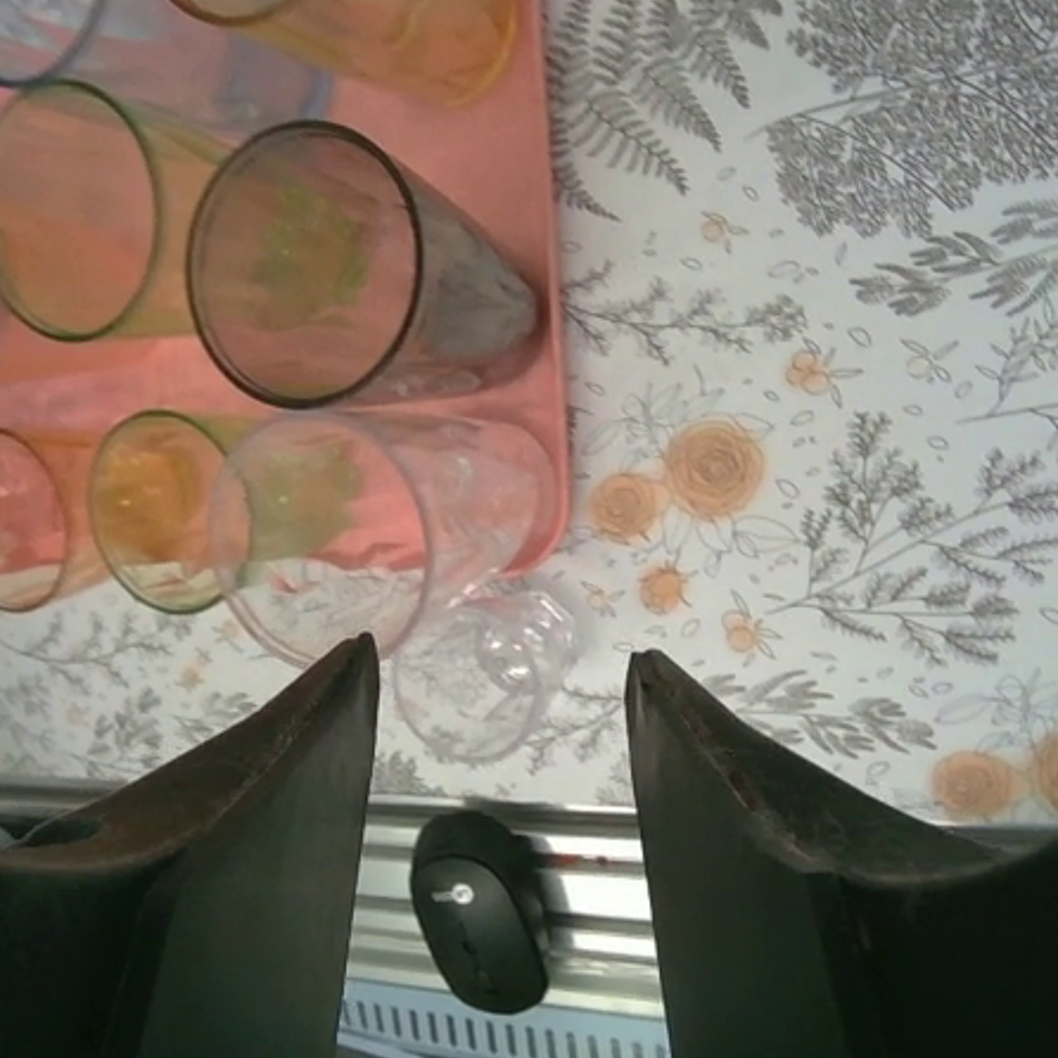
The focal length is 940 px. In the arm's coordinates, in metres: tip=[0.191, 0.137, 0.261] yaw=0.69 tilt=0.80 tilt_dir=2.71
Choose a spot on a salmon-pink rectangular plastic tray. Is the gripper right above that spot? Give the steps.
Salmon-pink rectangular plastic tray: pixel (485, 153)
Where the gripper would land: (765, 502)
Offset right in the picture ~ -0.120 m
Offset up in the picture ~ 0.142 m
Picture right, in the arm's axes = (cos(yaw), sin(yaw)) = (cos(0.69), sin(0.69)) = (0.771, 0.637)
Picture up, in the arm's axes = (-sin(yaw), cos(yaw)) = (-0.637, 0.771)
Move = offset right * picture right + offset up * picture up = -0.120 * (0.771, 0.637) + 0.142 * (-0.637, 0.771) = (-0.183, 0.033) m
Target = tip + move = (0.191, 0.137) + (-0.183, 0.033) = (0.008, 0.170) m
Distance to move = sqrt((-0.183)**2 + 0.033**2) = 0.186 m
Lined up (within 0.02 m)? 0.186 >= 0.02, so no
